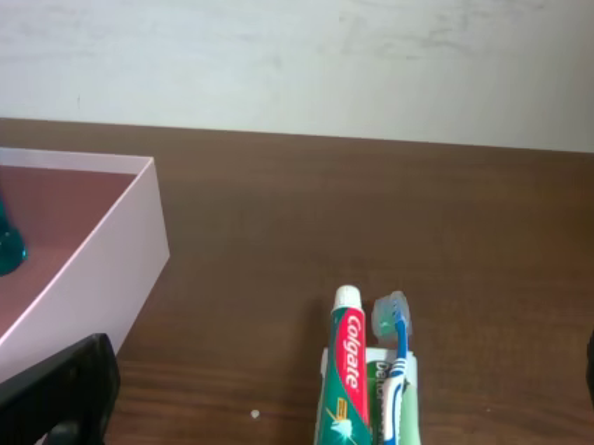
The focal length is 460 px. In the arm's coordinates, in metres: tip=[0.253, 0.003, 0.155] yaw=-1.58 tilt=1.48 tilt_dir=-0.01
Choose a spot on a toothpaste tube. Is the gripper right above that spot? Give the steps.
Toothpaste tube: pixel (343, 414)
Going straight down, the gripper lands: below the picture
Error right in the picture ≈ 0.010 m
Error up in the picture ≈ 0.070 m
Picture right, in the arm's axes = (cos(yaw), sin(yaw)) = (cos(-1.58), sin(-1.58)) = (-0.009, -1.000)
Picture up, in the arm's axes = (-sin(yaw), cos(yaw)) = (1.000, -0.009)
Move = error right × picture right + error up × picture up = 0.010 × (-0.009, -1.000) + 0.070 × (1.000, -0.009) = (0.070, -0.011) m
Goal = tip + move = (0.253, 0.003) + (0.070, -0.011) = (0.323, -0.008) m
Distance to move = √(0.070² + (-0.011)²) = 0.071 m
Lined up (within 0.02 m)? 0.071 ≥ 0.02, so no
